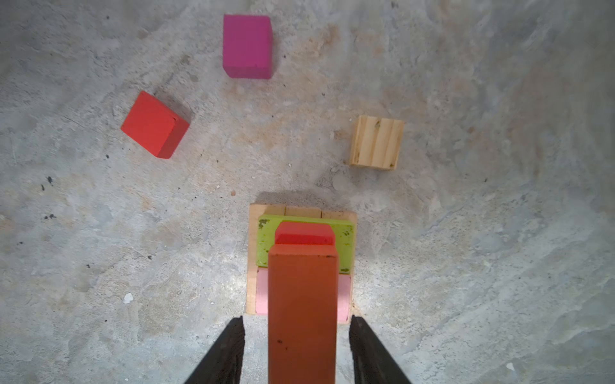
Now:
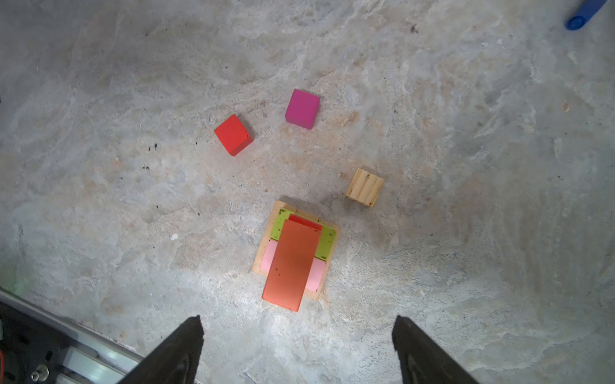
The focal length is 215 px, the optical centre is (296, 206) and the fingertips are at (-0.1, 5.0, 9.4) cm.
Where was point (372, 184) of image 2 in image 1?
[387, 135]
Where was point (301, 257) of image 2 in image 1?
[315, 303]
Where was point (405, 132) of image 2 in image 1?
[416, 35]
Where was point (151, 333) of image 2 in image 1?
out of view
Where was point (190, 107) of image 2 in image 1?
[77, 103]
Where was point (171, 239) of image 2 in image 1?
[125, 303]
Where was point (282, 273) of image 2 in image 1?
[291, 346]
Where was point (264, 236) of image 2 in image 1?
[250, 259]
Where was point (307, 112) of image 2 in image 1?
[256, 51]
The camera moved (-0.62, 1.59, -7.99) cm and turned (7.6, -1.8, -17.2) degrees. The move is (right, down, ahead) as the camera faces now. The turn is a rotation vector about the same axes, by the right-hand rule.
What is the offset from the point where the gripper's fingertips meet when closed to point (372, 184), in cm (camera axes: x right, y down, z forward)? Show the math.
Same point in image 1: (387, 135)
Lens distortion: small
Corrected for the turn = (387, 135) rotated by (-7.6, 1.8, 17.2) degrees = (405, 195)
Disparity in x = 405 - 372 = 33 px
Pixels from centre = 405 - 296 = 109 px
Depth = (focal length * move right - pixels from centre * move ahead) / disparity = (215 * (-0.62) - 109 * (-7.99)) / 33 = (-133.3 - (-870.91)) / 33 = 737.61 / 33 = 22.4 cm
Right of the camera = (x - centre x) * depth / focal length = (372 - 296) * 22.4 / 215 = 7.9 cm
Down from the camera = (y - centre y) * depth / focal length = (184 - 206) * 22.4 / 215 = -2.3 cm
Offset = (right, down, depth) - fingertips = (7.9, -2.3, 22.4) - (-0.1, 5.0, 9.4) = (8.0, -7.3, 13.0) cm
Between the fingers? no
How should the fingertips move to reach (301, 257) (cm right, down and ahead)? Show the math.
Same point in image 1: (315, 303)
Lens distortion: small
Corrected for the turn = (315, 303) rotated by (-7.6, 1.8, 17.2) degrees = (287, 342)
Disparity in y = 342 - 257 = 85 px
Pixels from centre = 342 - 206 = 136 px
Depth = (focal length * move down - pixels from centre * move ahead) / disparity = (215 * 1.59 - 136 * (-7.99)) / 85 = (341.85 - (-1086.64)) / 85 = 1428.49 / 85 = 16.8 cm
Right of the camera ~ 0.4 cm
Down from the camera ~ 3.7 cm
Offset = (right, down, depth) - fingertips = (0.4, 3.7, 16.8) - (-0.1, 5.0, 9.4) = (0.5, -1.3, 7.4) cm
Between the fingers? no
